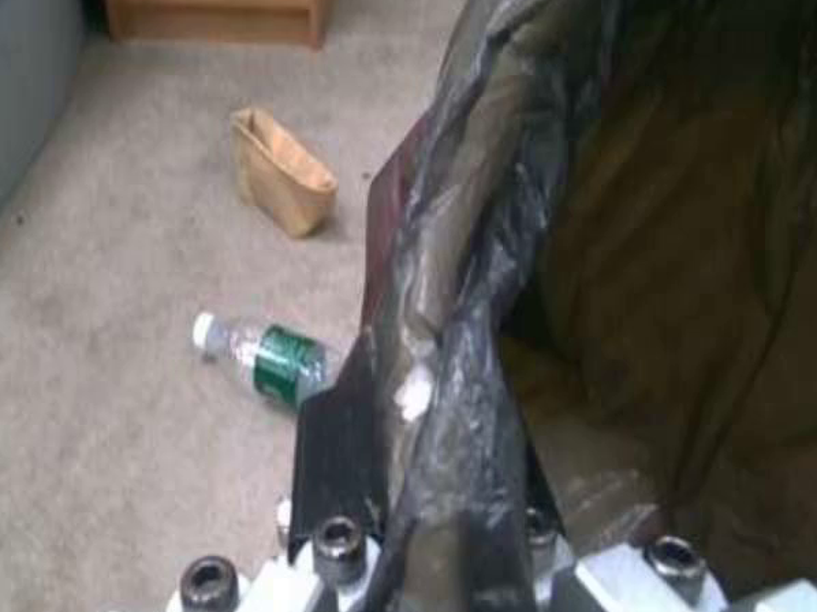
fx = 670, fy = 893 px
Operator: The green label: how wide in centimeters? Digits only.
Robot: 5.1
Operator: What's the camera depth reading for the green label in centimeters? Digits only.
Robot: 67.5
